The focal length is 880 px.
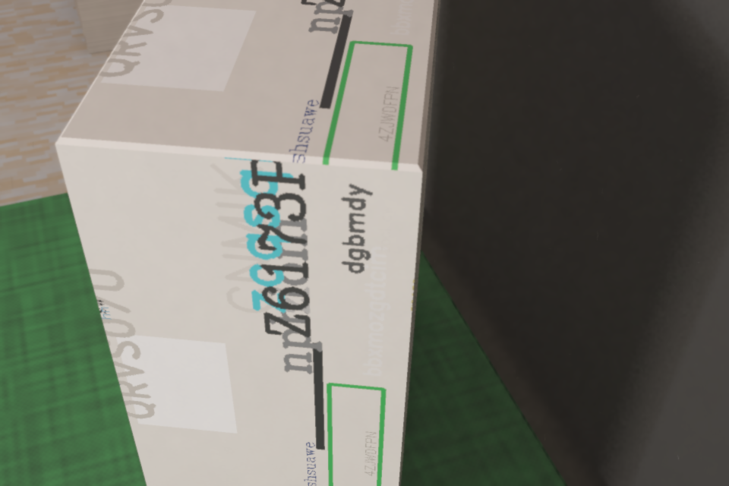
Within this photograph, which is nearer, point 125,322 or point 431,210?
point 125,322

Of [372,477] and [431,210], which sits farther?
[431,210]

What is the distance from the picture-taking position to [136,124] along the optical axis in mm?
138

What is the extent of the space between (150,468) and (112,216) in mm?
73

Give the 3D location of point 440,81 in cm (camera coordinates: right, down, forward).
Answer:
(3.5, -7.4, 40.6)

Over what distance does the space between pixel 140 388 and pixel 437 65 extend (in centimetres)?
26.9

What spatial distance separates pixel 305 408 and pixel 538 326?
213 millimetres

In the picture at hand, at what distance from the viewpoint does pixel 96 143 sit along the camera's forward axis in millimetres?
134

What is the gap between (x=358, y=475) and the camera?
0.186 m

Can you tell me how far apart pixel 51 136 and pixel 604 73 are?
1.596 meters

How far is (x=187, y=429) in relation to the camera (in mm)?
182

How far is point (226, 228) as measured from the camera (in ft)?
0.469

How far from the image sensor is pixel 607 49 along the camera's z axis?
0.906ft

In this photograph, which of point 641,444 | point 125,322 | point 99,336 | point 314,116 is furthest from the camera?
point 99,336

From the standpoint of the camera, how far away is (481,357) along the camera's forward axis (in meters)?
0.376

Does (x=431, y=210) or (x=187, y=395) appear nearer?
(x=187, y=395)

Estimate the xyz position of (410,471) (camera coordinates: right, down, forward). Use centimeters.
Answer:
(1.7, 8.6, 33.4)

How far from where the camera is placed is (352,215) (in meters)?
0.138

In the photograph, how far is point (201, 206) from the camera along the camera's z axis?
14.0cm

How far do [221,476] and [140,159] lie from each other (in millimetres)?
85

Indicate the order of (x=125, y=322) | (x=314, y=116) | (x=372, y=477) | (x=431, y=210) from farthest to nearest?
(x=431, y=210), (x=372, y=477), (x=125, y=322), (x=314, y=116)

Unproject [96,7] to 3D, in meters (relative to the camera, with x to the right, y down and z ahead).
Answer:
(-0.568, -0.500, 1.877)

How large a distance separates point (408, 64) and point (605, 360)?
0.201m
